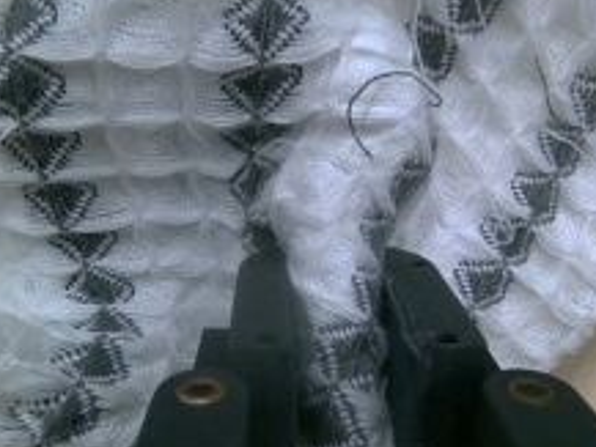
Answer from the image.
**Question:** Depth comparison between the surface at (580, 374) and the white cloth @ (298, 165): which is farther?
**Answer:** The surface at (580, 374).

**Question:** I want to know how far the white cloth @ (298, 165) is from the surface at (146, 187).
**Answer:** 2.5 centimetres.

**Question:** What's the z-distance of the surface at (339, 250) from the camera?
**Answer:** 9.3 centimetres.

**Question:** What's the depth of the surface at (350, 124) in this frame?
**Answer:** 9.8 centimetres.

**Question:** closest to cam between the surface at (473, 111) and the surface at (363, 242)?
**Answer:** The surface at (363, 242).

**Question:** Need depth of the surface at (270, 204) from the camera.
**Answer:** 9.8 centimetres.

